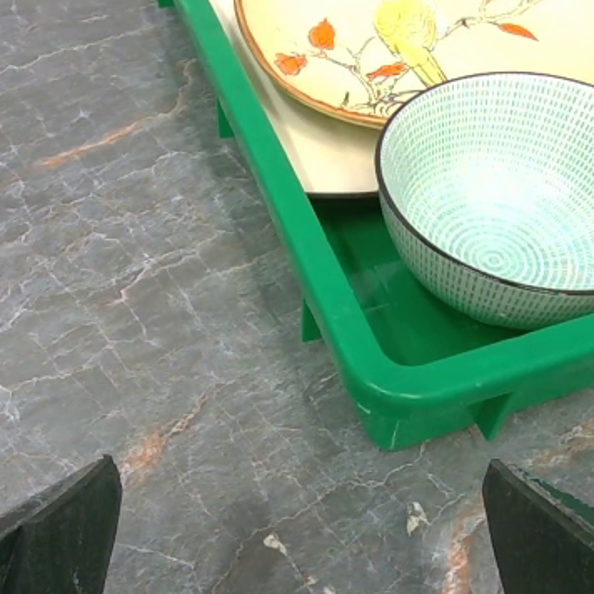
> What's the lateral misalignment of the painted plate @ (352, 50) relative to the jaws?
0.025 m right
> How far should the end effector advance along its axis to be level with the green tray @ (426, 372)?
About 0.035 m
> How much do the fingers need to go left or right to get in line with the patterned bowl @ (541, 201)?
0.095 m right
